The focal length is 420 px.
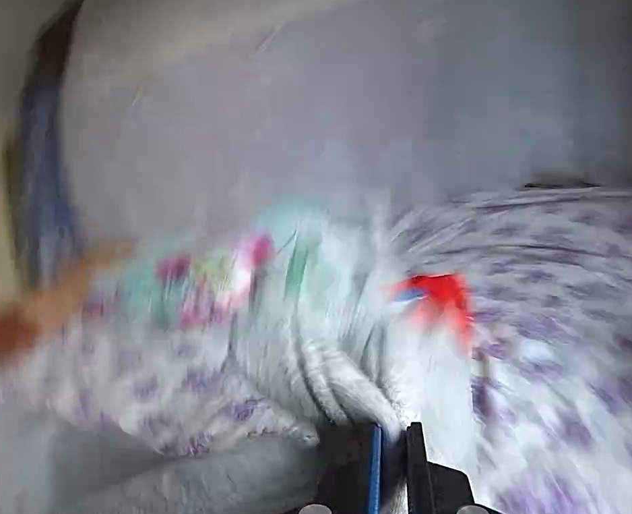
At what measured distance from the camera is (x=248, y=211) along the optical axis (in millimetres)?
1108

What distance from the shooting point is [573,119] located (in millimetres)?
708

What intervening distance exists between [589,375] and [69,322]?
3.270 feet

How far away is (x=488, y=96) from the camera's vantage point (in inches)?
30.80

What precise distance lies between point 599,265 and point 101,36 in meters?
1.525

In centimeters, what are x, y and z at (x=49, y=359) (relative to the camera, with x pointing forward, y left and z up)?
(66.4, 52.6, -16.5)

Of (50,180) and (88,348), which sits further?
(50,180)

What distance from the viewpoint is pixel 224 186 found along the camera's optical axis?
1.110 m

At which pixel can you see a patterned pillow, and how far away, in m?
(201, 274), 0.699 m

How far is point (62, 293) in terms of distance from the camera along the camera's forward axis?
2.931ft

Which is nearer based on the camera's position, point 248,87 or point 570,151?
point 570,151

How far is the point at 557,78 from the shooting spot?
27.74 inches

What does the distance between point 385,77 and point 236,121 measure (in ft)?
1.303

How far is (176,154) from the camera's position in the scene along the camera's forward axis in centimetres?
112.8

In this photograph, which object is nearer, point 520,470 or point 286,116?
point 520,470

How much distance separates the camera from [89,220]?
1.293m

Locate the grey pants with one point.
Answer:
[336,383]

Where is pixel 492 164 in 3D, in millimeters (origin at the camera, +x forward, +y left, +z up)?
(812, -364, 207)

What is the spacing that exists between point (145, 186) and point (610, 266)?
1.209 meters
